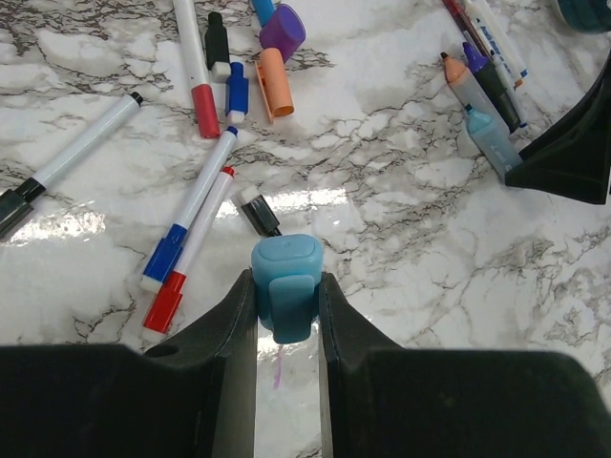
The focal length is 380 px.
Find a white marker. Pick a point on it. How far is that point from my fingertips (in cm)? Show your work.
Where the fingertips would meet: at (292, 280), depth ≈ 14.9 cm
White marker: at (159, 315), depth ≈ 20.5 cm
Ahead = object depth - fingertip depth = 20.5 - 14.9 = 5.6 cm
Right of the fingertips ≈ -7.5 cm
Down from the fingertips ≈ 2.6 cm
Distance = sqrt(ahead^2 + right^2 + down^2) = sqrt(5.6^2 + (-7.5)^2 + 2.6^2) = 9.7 cm
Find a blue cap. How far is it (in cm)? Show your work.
Pixel: (168, 250)
Edges: (153, 278), (181, 226)
Size in the image = sqrt((181 - 153)^2 + (278 - 226)^2) = 59 px
Physical size ≈ 3.3 cm
Distance = focal length * physical size / size in the image = 380 * 3.3 / 59 = 21.3 cm
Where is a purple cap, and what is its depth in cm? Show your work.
Pixel: (283, 32)
Edges: (267, 21), (301, 44)
Size in the image = sqrt((301 - 267)^2 + (44 - 21)^2) = 41 px
Physical size ≈ 2.7 cm
Distance = focal length * physical size / size in the image = 380 * 2.7 / 41 = 25.0 cm
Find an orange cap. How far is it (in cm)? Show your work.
Pixel: (270, 67)
Edges: (265, 49), (281, 115)
Size in the image = sqrt((281 - 265)^2 + (115 - 49)^2) = 68 px
Physical size ≈ 4.2 cm
Distance = focal length * physical size / size in the image = 380 * 4.2 / 68 = 23.5 cm
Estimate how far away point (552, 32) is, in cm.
43.0
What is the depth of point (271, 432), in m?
0.242
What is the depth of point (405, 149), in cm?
31.1
